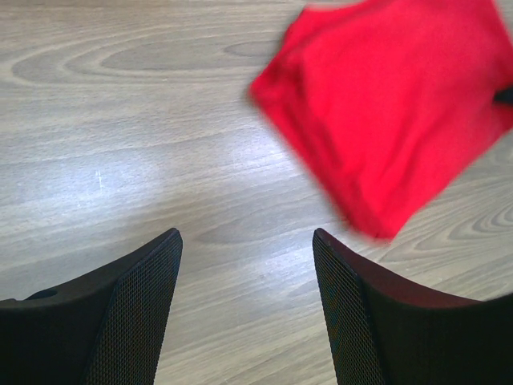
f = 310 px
**Question:** Depth reading at the red cloth near <378, 88>? Reply in plain English.
**Answer:** I'd estimate 30.3 centimeters.

**Question:** Need to know: does aligning with the red cloth near <378, 88> require a leftward move of the jaws?
**Answer:** no

